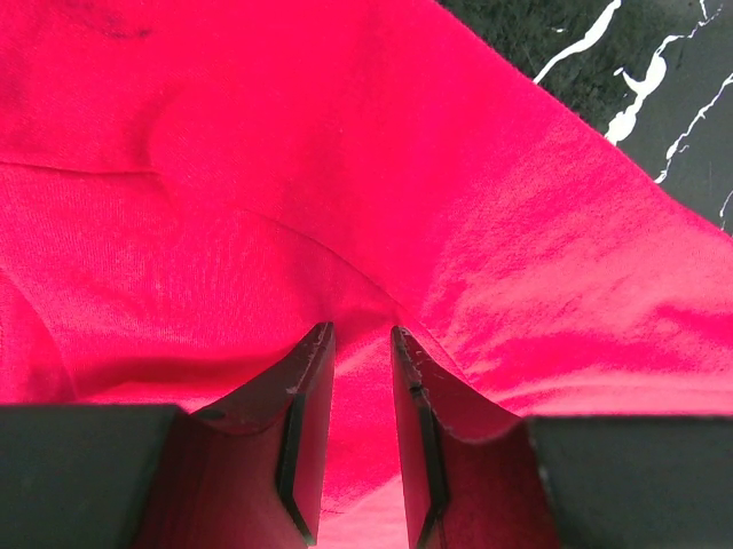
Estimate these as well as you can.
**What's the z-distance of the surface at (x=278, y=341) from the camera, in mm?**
about 147 mm

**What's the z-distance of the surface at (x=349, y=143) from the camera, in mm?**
about 123 mm

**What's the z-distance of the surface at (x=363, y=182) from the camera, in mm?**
about 128 mm

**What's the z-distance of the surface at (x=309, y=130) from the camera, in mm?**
about 120 mm

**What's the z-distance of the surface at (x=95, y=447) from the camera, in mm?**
about 31 mm

